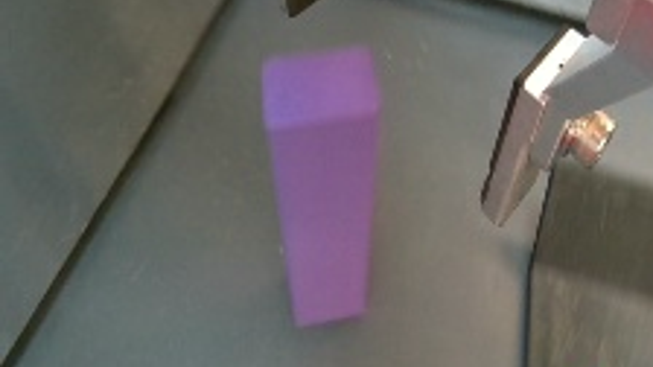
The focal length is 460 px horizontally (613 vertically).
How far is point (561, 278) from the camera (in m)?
0.212
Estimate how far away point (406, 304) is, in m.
0.211
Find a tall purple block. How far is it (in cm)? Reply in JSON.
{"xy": [322, 112], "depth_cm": 12.9}
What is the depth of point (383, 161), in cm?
25.0
